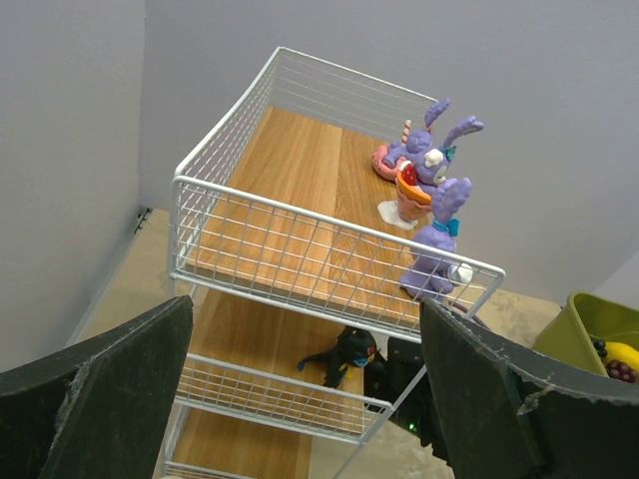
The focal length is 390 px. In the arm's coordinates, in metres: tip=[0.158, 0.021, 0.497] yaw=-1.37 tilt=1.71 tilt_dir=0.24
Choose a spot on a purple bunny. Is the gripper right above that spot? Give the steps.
Purple bunny: at (431, 276)
Where the gripper would land: (266, 397)
Error right in the image ~ 0.097 m
Error up in the image ~ 0.087 m
Image right, in the arm's axes = (cos(yaw), sin(yaw)) = (cos(-1.37), sin(-1.37)) = (0.199, -0.980)
Image up, in the arm's axes = (-sin(yaw), cos(yaw)) = (0.980, 0.199)
Move = error right * image right + error up * image up = 0.097 * (0.199, -0.980) + 0.087 * (0.980, 0.199) = (0.105, -0.078) m
Goal = tip + move = (0.158, 0.021) + (0.105, -0.078) = (0.263, -0.057) m
Length of the move = sqrt(0.105**2 + (-0.078)**2) = 0.131 m
Lined up (within 0.02 m)? 0.131 >= 0.02, so no
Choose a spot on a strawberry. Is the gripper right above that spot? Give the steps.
Strawberry: at (409, 175)
Where the gripper would land: (266, 397)
Error right in the image ~ 0.089 m
Error up in the image ~ 0.181 m
Image right, in the arm's axes = (cos(yaw), sin(yaw)) = (cos(-1.37), sin(-1.37)) = (0.199, -0.980)
Image up, in the arm's axes = (-sin(yaw), cos(yaw)) = (0.980, 0.199)
Move = error right * image right + error up * image up = 0.089 * (0.199, -0.980) + 0.181 * (0.980, 0.199) = (0.195, -0.051) m
Goal = tip + move = (0.158, 0.021) + (0.195, -0.051) = (0.353, -0.030) m
Length of the move = sqrt(0.195**2 + (-0.051)**2) = 0.202 m
Lined up (within 0.02 m)? 0.202 >= 0.02, so no
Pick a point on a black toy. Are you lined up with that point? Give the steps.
Black toy: at (355, 348)
Where the gripper would land: (266, 397)
Error right in the image ~ 0.100 m
Error up in the image ~ 0.129 m
Image right, in the arm's axes = (cos(yaw), sin(yaw)) = (cos(-1.37), sin(-1.37)) = (0.199, -0.980)
Image up, in the arm's axes = (-sin(yaw), cos(yaw)) = (0.980, 0.199)
Move = error right * image right + error up * image up = 0.100 * (0.199, -0.980) + 0.129 * (0.980, 0.199) = (0.146, -0.072) m
Goal = tip + move = (0.158, 0.021) + (0.146, -0.072) = (0.304, -0.051) m
Length of the move = sqrt(0.146**2 + (-0.072)**2) = 0.163 m
Lined up (within 0.02 m)? 0.163 >= 0.02, so no
